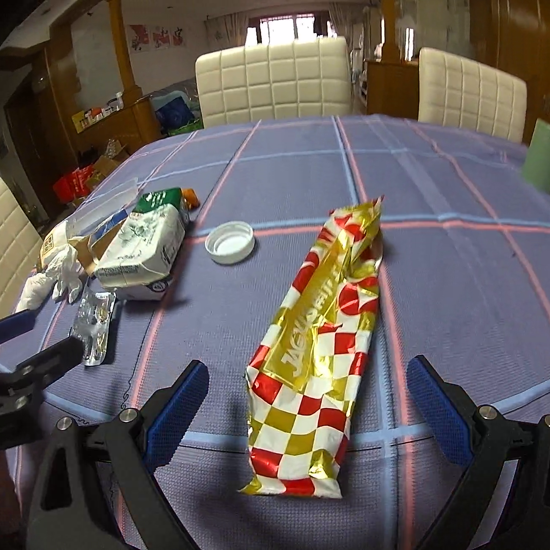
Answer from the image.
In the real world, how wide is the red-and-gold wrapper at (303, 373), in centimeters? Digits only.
5.1
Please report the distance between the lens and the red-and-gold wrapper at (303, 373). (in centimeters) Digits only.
12.7
